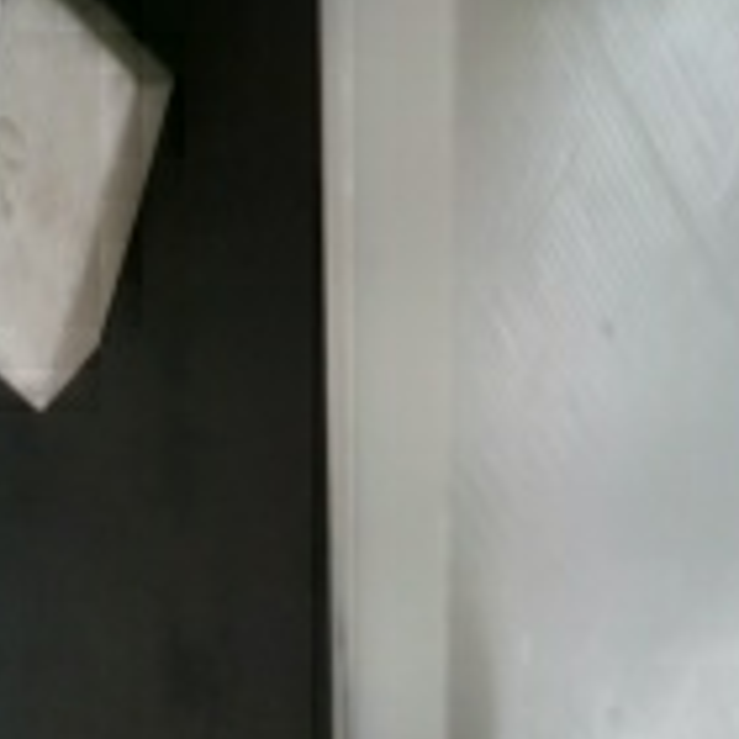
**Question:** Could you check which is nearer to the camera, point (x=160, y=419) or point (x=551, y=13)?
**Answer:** point (x=551, y=13)

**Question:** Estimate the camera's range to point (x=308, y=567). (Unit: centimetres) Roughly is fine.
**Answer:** 15

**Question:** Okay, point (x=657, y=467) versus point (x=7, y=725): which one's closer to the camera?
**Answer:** point (x=657, y=467)

